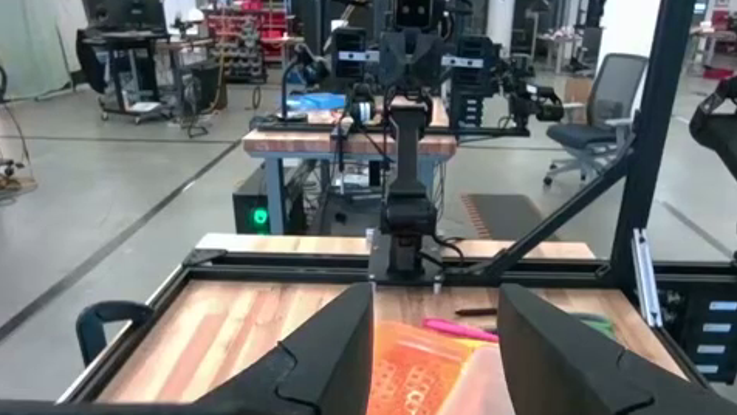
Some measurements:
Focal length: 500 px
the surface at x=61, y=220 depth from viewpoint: 322 centimetres.
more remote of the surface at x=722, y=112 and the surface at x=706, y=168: The surface at x=706, y=168.
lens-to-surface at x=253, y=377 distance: 7 centimetres.
